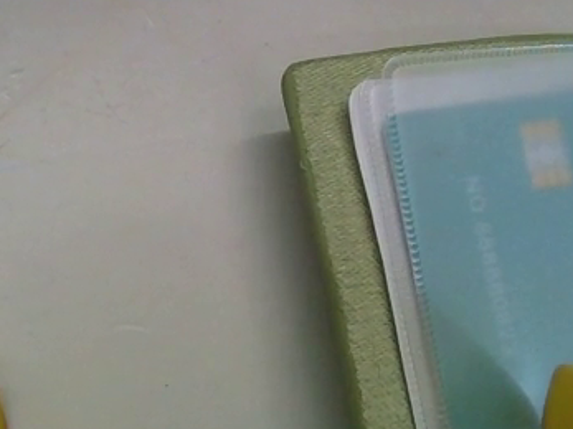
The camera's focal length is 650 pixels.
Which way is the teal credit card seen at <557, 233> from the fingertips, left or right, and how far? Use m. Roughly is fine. Right: 0.05m
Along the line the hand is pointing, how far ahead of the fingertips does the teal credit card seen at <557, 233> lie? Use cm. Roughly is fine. 2cm
